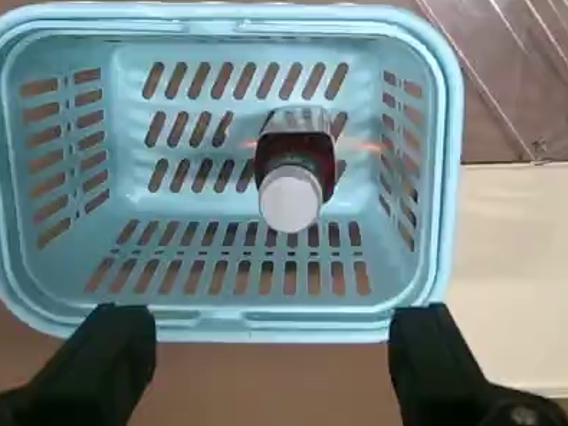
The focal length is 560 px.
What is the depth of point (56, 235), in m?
0.439
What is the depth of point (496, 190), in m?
0.556
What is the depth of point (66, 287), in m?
0.416
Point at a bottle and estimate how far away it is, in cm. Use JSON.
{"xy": [294, 157], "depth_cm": 38.4}
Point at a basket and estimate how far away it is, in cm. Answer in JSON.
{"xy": [114, 115], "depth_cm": 53.3}
